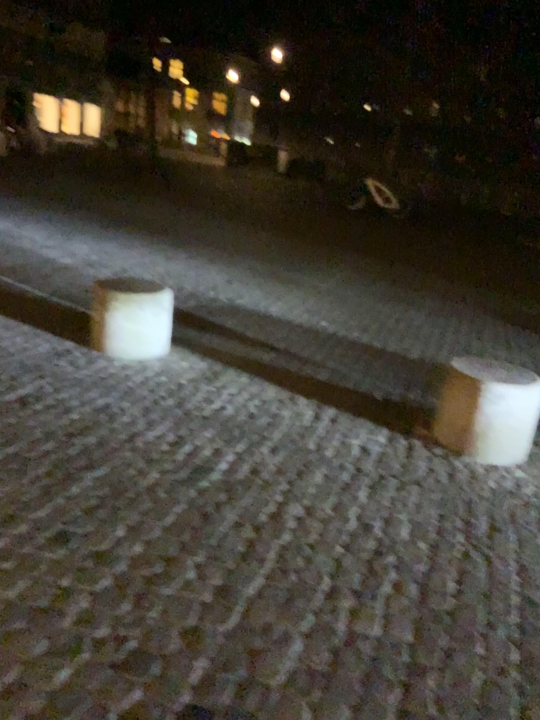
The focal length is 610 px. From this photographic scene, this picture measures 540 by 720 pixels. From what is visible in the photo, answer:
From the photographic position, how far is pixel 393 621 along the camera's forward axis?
192 cm

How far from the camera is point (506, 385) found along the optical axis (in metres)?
3.09

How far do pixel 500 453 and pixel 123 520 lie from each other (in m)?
1.90

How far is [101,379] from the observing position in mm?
3471

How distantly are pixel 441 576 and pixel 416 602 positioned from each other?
202 mm

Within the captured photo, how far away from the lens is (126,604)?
1819 millimetres

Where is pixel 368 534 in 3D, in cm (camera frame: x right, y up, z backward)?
(39, -72, -238)

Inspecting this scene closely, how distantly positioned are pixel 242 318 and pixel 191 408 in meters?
1.82

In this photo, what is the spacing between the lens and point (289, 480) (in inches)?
106

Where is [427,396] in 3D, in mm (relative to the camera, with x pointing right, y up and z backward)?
(1004, -282, -3834)

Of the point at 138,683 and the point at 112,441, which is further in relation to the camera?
the point at 112,441

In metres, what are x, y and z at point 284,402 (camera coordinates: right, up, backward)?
(0.09, -0.29, -3.55)

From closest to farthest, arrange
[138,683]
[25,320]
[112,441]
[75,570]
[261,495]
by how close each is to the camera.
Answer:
1. [138,683]
2. [75,570]
3. [261,495]
4. [112,441]
5. [25,320]

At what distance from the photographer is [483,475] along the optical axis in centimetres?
298

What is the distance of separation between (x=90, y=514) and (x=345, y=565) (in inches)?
37.4

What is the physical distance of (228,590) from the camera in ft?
6.37

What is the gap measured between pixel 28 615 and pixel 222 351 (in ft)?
8.54

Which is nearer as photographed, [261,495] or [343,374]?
[261,495]

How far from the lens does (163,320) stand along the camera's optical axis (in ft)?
12.8

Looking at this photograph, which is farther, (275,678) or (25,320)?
(25,320)

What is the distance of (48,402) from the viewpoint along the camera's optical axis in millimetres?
3084

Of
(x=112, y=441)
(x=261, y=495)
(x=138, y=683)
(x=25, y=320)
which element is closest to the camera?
(x=138, y=683)

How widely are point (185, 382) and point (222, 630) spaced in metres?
1.97
